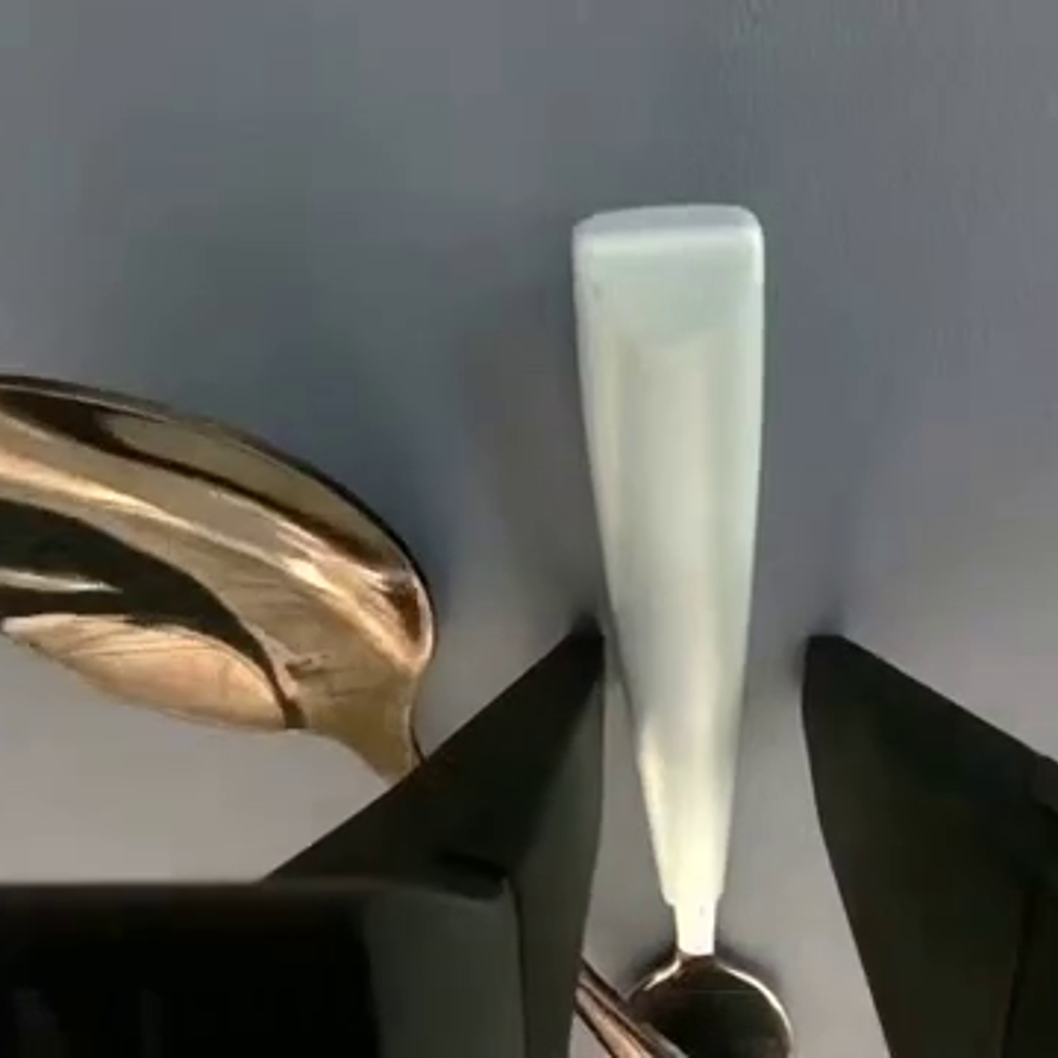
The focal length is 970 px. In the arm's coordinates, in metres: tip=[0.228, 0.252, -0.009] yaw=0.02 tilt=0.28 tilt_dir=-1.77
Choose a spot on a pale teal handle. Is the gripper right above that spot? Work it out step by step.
Pale teal handle: at (677, 733)
Going straight down, the gripper lands at: (729, 697)
Offset right in the image ~ -0.005 m
Offset up in the image ~ 0.000 m
Image right, in the arm's axes = (cos(yaw), sin(yaw)) = (cos(0.02), sin(0.02)) = (1.000, 0.020)
Image up, in the arm's axes = (-sin(yaw), cos(yaw)) = (-0.020, 1.000)
Move = offset right * image right + offset up * image up = -0.005 * (1.000, 0.020) + 0.000 * (-0.020, 1.000) = (-0.005, 0.000) m
New position = tip + move = (0.228, 0.252) + (-0.005, 0.000) = (0.223, 0.252) m
Length of the move = sqrt((-0.005)**2 + 0.000**2) = 0.005 m
Lined up (within 0.02 m)? 0.005 < 0.02, so yes
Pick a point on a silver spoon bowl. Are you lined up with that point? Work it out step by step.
Silver spoon bowl: at (142, 559)
Going straight down, the gripper lands at: (729, 697)
Offset right in the image ~ -0.056 m
Offset up in the image ~ 0.025 m
Image right, in the arm's axes = (cos(yaw), sin(yaw)) = (cos(0.02), sin(0.02)) = (1.000, 0.020)
Image up, in the arm's axes = (-sin(yaw), cos(yaw)) = (-0.020, 1.000)
Move = offset right * image right + offset up * image up = -0.056 * (1.000, 0.020) + 0.025 * (-0.020, 1.000) = (-0.057, 0.024) m
New position = tip + move = (0.228, 0.252) + (-0.057, 0.024) = (0.171, 0.276) m
Length of the move = sqrt((-0.057)**2 + 0.024**2) = 0.062 m
Lined up (within 0.02 m)? 0.062 >= 0.02, so no
